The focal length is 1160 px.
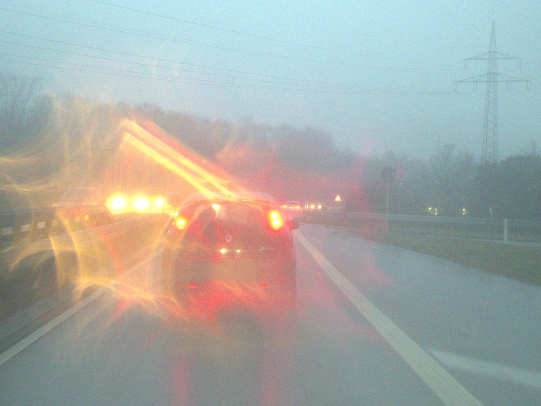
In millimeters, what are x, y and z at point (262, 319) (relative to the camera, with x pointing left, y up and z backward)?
(84, -1292, -12887)

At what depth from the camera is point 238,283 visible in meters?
12.9

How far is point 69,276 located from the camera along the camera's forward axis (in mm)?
17806

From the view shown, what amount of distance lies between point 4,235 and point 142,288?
3.44 m

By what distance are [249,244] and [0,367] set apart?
12.4 ft

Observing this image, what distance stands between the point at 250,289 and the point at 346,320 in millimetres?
1117

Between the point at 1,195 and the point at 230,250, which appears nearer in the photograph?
the point at 230,250

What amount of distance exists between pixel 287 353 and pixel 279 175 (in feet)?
6.43

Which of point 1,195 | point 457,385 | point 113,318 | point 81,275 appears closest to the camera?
point 457,385

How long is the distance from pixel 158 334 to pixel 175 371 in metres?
0.46

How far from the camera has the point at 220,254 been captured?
12.9 m

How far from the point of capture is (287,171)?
1292cm

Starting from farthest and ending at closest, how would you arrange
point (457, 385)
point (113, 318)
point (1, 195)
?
point (1, 195)
point (113, 318)
point (457, 385)

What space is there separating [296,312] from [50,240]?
7690 millimetres

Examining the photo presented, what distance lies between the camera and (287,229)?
521 inches

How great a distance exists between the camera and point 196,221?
12900 millimetres

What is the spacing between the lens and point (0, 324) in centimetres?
1178

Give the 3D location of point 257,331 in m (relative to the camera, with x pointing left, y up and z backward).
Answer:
(0.15, -1.41, -12.86)

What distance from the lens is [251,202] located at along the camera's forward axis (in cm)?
1299

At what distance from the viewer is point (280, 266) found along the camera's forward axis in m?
12.8

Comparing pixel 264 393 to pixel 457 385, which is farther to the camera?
pixel 264 393

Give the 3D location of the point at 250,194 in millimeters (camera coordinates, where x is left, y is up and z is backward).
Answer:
(230, 96, -13032)

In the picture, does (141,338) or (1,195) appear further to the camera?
(1,195)
